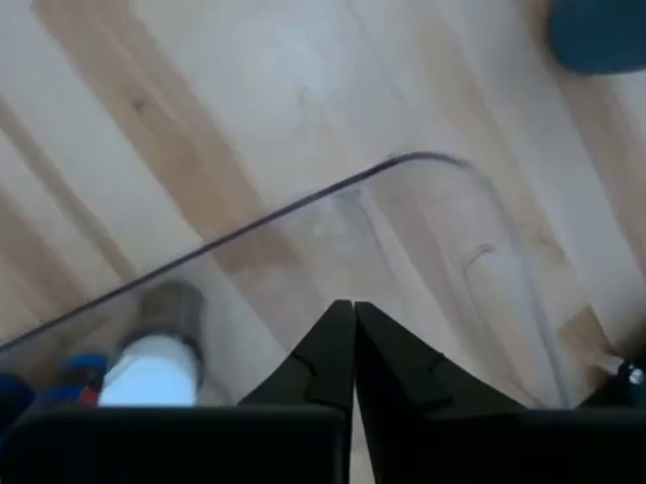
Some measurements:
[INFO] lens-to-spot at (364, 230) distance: 24.6 cm.
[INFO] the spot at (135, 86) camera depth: 20.8 cm.
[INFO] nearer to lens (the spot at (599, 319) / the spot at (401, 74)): The spot at (401, 74).
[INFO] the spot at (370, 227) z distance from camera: 24.7 cm.
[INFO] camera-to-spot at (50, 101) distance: 20.0 cm.
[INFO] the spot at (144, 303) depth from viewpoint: 22.2 cm.
